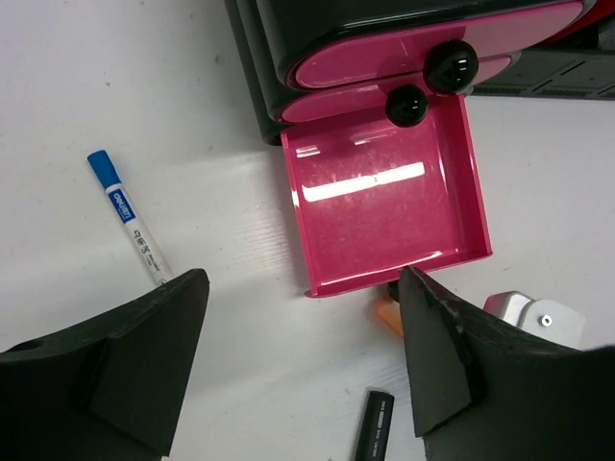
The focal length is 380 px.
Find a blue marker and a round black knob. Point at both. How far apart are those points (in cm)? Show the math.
Blue marker: at (101, 163), depth: about 30.3 cm
Round black knob: at (452, 64), depth: about 20.5 cm
Offset across the image: about 25.1 cm
Depth offset = 30.3 - 20.5 = 9.8 cm
Total distance = sqrt(offset across the image^2 + depth offset^2) = sqrt(25.1^2 + 9.8^2) = 26.9 cm
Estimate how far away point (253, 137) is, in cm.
34.1
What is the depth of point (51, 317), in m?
0.301
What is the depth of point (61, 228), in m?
0.306
